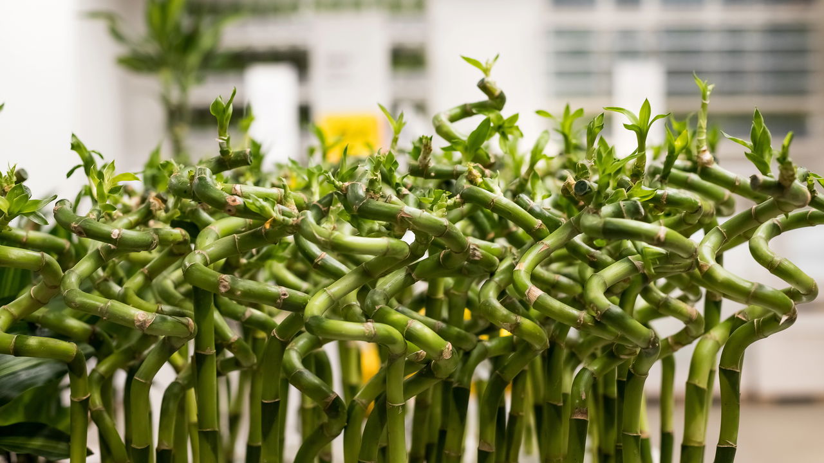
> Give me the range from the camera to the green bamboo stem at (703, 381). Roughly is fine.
48 centimetres from the camera.
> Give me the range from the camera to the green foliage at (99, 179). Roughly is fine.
48 centimetres from the camera.
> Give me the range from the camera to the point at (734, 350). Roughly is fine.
48 centimetres from the camera.
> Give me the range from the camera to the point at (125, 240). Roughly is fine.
47 centimetres from the camera.
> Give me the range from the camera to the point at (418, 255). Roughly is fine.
47 centimetres from the camera.
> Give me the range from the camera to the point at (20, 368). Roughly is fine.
50 centimetres from the camera.
